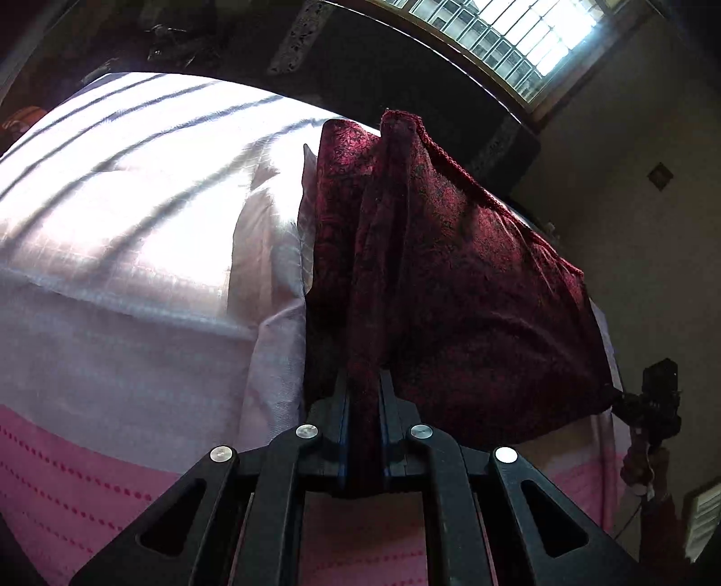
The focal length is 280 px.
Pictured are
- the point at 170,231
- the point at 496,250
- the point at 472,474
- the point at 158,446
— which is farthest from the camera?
the point at 496,250

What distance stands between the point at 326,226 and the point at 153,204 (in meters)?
0.123

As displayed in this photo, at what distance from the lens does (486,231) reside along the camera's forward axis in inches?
8.32

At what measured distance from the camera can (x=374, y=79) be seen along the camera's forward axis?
32.38 inches

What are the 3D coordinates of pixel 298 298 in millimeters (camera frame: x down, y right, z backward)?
(-4, -32, -136)

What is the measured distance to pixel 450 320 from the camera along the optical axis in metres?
0.174

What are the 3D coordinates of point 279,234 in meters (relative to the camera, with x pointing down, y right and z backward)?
(-0.040, -0.047, -0.149)

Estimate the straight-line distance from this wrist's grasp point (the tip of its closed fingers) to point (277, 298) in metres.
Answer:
0.056

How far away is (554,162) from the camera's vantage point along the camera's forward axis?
1264mm

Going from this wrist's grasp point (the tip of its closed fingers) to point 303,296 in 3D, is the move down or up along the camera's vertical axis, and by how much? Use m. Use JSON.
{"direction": "up", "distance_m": 0.039}

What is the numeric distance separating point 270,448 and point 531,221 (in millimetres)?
1524

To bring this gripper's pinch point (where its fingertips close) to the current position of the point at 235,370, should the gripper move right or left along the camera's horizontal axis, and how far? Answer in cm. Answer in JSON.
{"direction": "left", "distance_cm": 6.3}

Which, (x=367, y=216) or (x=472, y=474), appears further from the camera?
(x=367, y=216)

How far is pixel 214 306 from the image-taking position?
0.135 meters

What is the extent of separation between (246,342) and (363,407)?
72 millimetres

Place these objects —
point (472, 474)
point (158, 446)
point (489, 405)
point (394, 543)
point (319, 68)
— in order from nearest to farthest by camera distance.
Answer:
point (472, 474), point (158, 446), point (394, 543), point (489, 405), point (319, 68)

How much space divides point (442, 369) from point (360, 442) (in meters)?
0.087

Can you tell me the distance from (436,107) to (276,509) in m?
1.288

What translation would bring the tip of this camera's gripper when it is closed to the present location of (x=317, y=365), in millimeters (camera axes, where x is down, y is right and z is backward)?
(-4, -22, -6)

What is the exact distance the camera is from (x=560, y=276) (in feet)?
0.878

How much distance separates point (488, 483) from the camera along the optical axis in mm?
61

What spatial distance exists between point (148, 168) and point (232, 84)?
23.8cm

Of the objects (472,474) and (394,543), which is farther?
(394,543)

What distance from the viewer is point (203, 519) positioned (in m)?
0.041

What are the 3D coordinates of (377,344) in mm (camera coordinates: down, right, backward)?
(17, 7, -120)

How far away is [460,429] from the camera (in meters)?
0.154

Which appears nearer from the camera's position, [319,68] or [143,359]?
[143,359]
